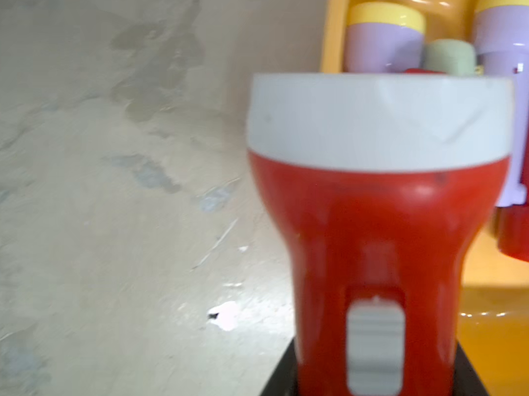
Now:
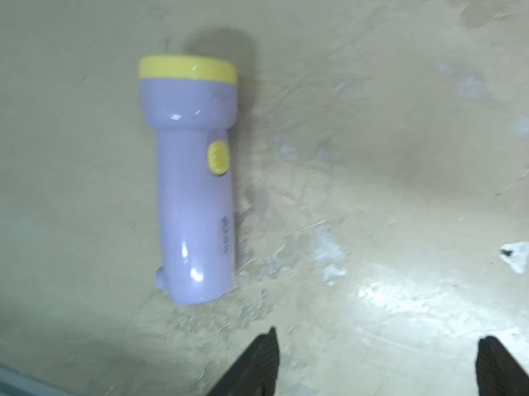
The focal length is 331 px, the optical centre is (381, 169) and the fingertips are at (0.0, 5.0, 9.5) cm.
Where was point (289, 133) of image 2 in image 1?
out of view
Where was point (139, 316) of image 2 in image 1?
out of view
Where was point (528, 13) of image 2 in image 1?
[192, 104]
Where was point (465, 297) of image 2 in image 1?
[182, 363]
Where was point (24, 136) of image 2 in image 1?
out of view
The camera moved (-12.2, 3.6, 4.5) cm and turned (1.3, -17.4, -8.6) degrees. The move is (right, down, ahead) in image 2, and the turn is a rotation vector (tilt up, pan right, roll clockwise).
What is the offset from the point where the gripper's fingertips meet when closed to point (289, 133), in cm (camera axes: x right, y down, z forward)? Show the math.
Same point in image 1: out of view, so can't triangulate
Depth ≈ 19.6 cm
Right of the camera = (x - centre x) × depth / focal length = (289 - 381) × 19.6 / 331 = -5.4 cm
Down from the camera = (y - centre y) × depth / focal length = (133 - 169) × 19.6 / 331 = -2.1 cm
From the fingertips = (right, down, depth) - fingertips = (-5.4, -2.1, 19.6) - (0.0, 5.0, 9.5) = (-5.4, -7.1, 10.1) cm
Between the fingers? no
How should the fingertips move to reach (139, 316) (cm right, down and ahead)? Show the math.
Same point in image 1: out of view, so can't triangulate
Depth ≈ 21.2 cm
Right of the camera ≈ -15.5 cm
Down from the camera ≈ 8.9 cm
From the fingertips = (right, down, depth) - fingertips = (-15.5, 8.9, 21.2) - (0.0, 5.0, 9.5) = (-15.5, 3.9, 11.7) cm
Between the fingers? no
